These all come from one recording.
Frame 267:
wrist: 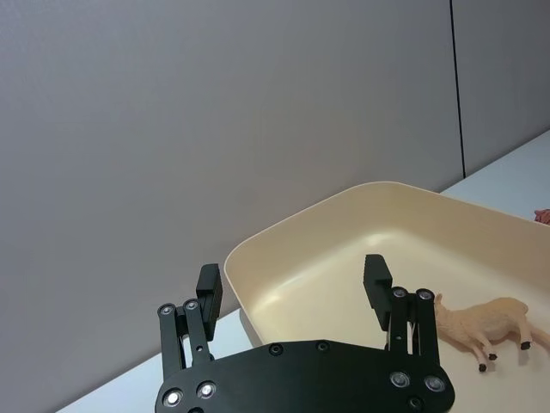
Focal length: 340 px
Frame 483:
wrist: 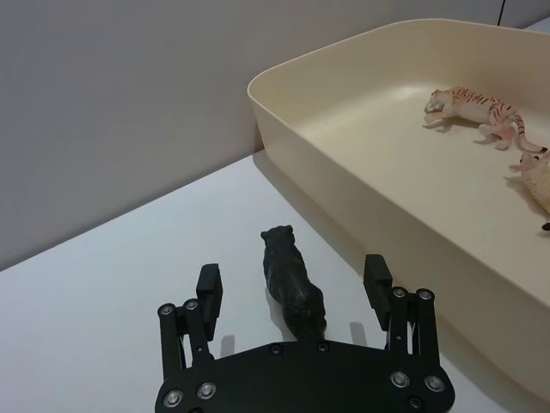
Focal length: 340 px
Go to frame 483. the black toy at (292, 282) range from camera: 0.19 metres
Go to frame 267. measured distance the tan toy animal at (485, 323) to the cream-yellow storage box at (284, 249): 0.22 metres
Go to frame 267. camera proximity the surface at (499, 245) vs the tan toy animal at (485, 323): the tan toy animal at (485, 323)
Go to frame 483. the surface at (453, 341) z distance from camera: 0.20 metres
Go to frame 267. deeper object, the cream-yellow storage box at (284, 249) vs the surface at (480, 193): the surface at (480, 193)
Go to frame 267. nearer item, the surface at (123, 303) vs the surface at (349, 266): the surface at (123, 303)
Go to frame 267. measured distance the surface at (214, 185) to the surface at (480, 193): 0.40 metres
